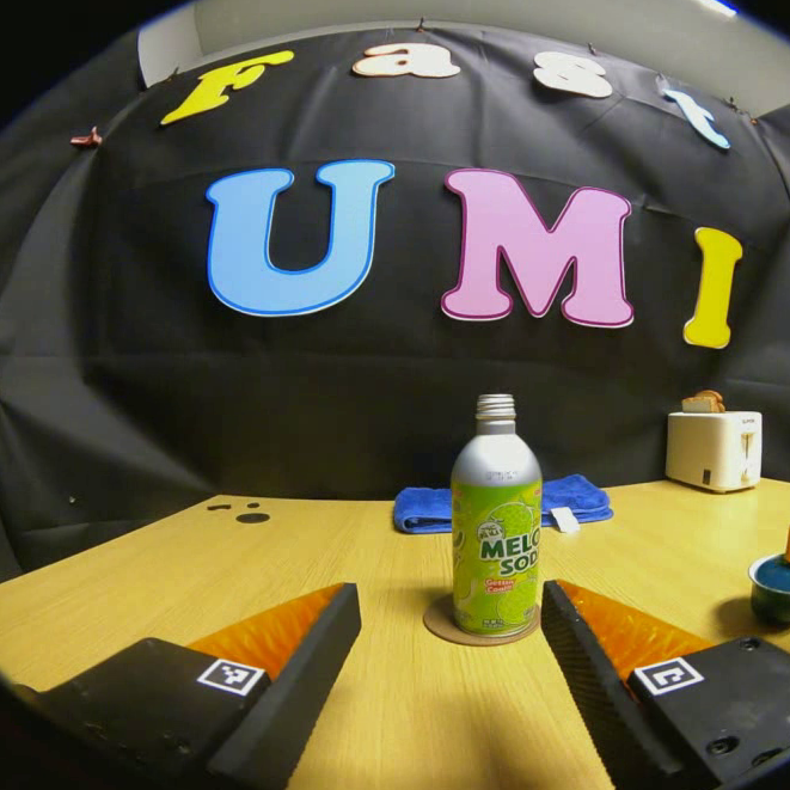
In camera-relative terms, what left/right, up/down and forward/back movement carries the bottle at x=496, y=525 to the position of the coaster at x=442, y=624? Round it.
Left: 3 cm; down: 10 cm; forward: 3 cm.

Is the bottle less than 2.2 cm wide from edge to edge?
No.

